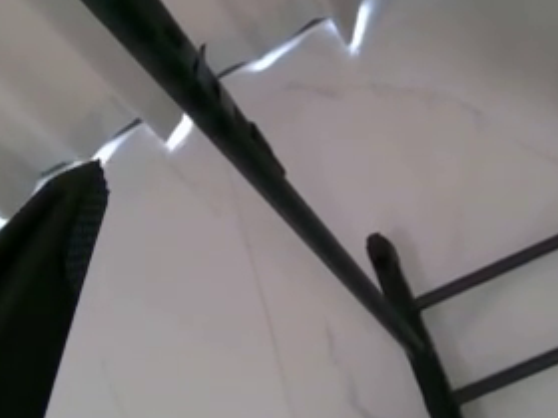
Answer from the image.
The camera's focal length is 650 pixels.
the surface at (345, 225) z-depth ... 40.9 inches
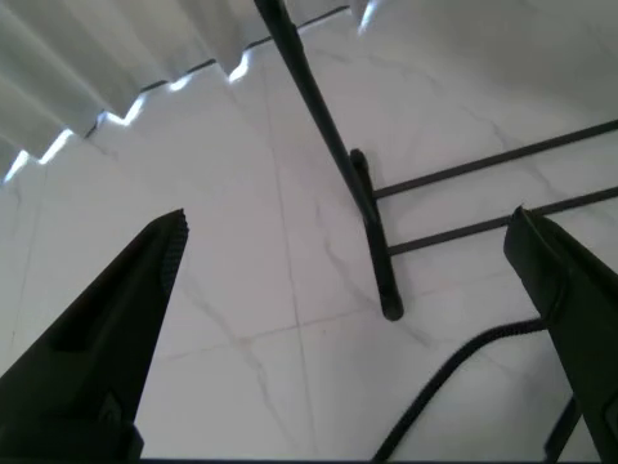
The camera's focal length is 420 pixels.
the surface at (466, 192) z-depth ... 34.6 inches
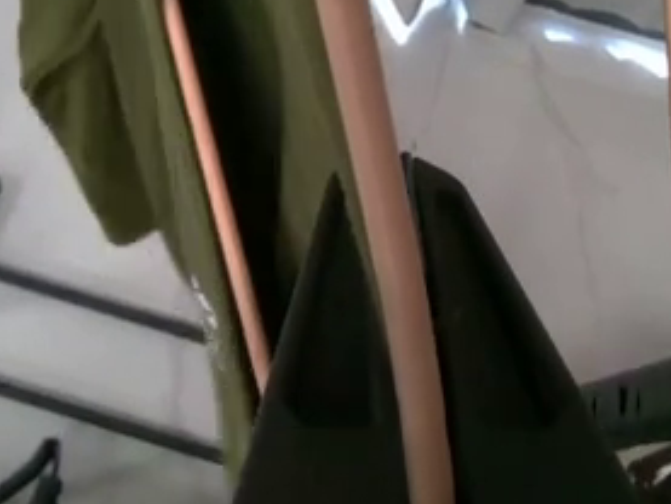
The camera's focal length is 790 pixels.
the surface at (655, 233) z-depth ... 47.5 inches
